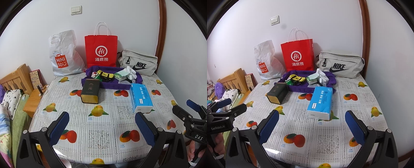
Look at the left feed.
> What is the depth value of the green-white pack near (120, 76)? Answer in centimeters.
46.6 centimeters.
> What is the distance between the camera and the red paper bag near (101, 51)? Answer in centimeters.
Roughly 51.8 centimeters from the viewpoint.
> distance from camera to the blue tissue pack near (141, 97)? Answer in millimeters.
Its depth is about 331 millimeters.
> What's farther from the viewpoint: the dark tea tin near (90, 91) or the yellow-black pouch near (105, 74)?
Farther: the yellow-black pouch
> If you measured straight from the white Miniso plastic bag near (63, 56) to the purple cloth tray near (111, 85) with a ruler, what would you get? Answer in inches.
I get 13.8 inches.
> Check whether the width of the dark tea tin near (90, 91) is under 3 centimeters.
No.
